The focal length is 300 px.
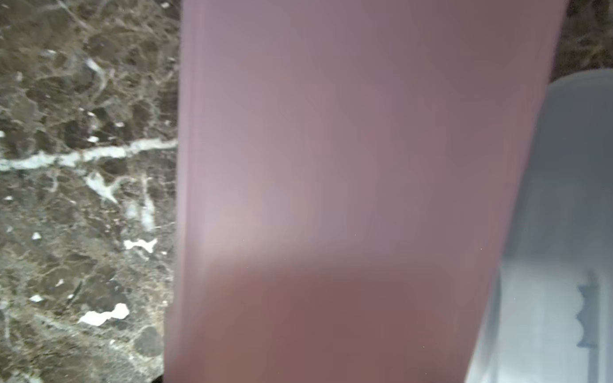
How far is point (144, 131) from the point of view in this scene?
5.96 inches

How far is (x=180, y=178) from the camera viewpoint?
0.150 metres

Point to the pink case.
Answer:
[363, 127]

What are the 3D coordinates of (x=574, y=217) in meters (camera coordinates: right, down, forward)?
(0.118, 0.011, 0.133)

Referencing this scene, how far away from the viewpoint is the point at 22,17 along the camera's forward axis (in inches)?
6.10

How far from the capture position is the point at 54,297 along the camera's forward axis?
0.161 meters

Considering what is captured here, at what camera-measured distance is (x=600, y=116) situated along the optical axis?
0.428 feet

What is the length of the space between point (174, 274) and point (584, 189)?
7.72 inches

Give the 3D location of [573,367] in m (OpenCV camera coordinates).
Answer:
(0.113, 0.070, 0.123)

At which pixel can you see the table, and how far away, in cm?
[18,172], 16.0 cm

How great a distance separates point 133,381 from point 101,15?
0.593 feet

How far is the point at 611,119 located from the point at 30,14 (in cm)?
27.5

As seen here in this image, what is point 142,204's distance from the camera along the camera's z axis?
153 millimetres

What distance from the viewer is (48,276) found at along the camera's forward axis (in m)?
0.161

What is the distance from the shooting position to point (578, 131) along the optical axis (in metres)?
0.131

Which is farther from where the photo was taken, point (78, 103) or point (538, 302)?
point (78, 103)

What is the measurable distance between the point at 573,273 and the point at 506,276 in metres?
0.029

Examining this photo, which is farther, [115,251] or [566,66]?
[115,251]

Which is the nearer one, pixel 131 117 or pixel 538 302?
pixel 538 302
